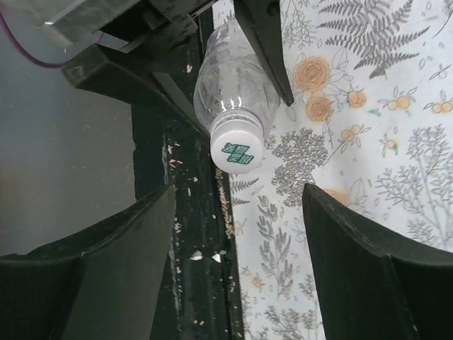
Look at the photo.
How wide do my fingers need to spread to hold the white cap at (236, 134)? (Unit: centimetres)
Roughly 3cm.
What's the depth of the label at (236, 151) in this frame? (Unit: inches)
That's 7in.
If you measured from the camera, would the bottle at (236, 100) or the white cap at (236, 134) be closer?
The white cap is nearer.
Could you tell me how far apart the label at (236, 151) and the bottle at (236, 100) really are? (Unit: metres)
About 0.04m, straight-line.
